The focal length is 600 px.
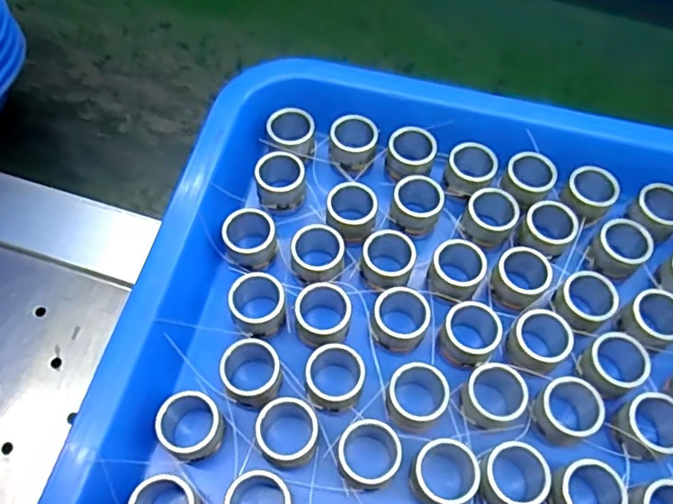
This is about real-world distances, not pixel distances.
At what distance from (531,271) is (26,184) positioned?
0.267 metres

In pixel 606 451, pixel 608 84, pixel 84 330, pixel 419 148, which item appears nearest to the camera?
pixel 606 451

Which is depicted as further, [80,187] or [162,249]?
[80,187]

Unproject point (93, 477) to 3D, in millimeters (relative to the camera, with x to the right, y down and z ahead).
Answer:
(-90, 83, 221)

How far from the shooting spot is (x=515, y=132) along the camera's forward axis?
1.046 feet

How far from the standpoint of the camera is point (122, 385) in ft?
0.771

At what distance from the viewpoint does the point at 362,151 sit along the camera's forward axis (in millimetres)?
312

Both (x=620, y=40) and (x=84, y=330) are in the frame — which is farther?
(x=620, y=40)

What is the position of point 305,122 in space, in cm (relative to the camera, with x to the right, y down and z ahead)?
(-1.7, -6.9, 32.1)

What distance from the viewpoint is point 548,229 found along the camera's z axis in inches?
12.16

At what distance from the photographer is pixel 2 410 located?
261 mm

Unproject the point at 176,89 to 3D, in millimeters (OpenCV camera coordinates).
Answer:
(-97, -99, 366)

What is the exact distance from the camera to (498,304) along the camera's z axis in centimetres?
28.6

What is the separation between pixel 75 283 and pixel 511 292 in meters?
0.208

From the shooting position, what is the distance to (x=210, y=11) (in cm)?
40.0

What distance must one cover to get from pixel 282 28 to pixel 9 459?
0.294 m

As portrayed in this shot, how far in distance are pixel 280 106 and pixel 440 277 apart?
0.123 meters

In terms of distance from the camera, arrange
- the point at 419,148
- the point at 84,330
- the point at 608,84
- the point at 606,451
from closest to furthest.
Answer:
the point at 606,451
the point at 84,330
the point at 419,148
the point at 608,84

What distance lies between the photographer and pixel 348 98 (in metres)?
0.320

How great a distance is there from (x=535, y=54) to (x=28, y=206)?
321mm

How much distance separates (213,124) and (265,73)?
0.137 feet

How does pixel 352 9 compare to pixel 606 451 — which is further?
pixel 352 9

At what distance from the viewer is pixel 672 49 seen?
1.323 feet
